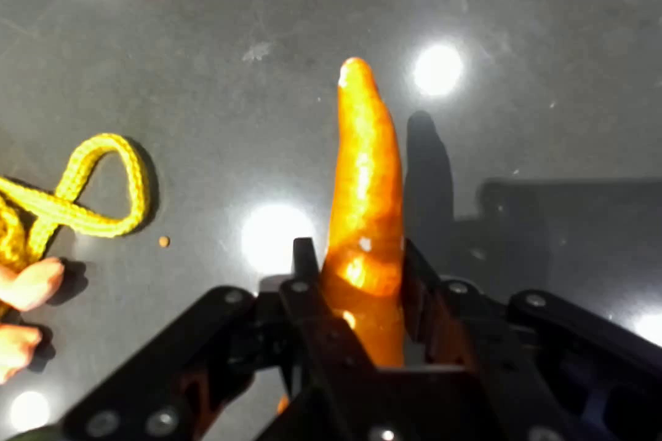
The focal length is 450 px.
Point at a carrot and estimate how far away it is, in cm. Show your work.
Position in the image: (362, 268)
Opposite edges: (331, 212), (402, 212)
Size in the image = 402 - 331 = 71 px
True size ~ 2.4 cm
Distance = focal length * true size / size in the image = 450 * 2.4 / 71 = 15.2 cm
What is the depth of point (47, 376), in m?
0.286
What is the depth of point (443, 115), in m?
0.232
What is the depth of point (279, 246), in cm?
25.2
